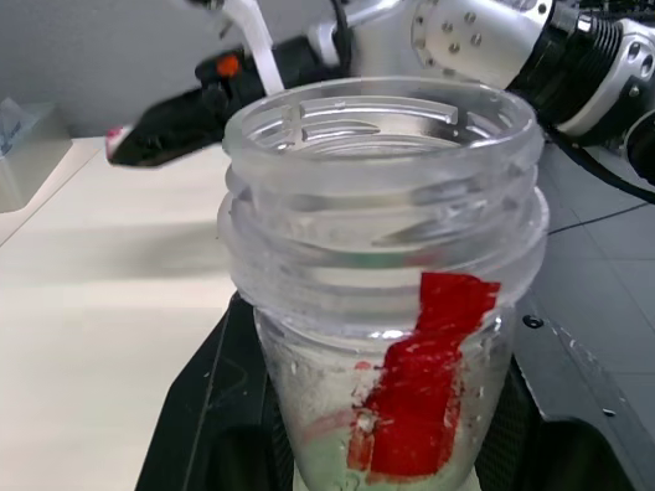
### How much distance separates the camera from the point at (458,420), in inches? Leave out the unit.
2.4

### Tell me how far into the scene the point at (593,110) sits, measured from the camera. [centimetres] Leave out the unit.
25.4

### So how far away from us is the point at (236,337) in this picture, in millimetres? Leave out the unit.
70

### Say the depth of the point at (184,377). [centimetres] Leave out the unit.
6.5

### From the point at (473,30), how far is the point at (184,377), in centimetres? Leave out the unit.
23.9

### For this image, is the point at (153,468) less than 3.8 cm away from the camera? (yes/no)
No

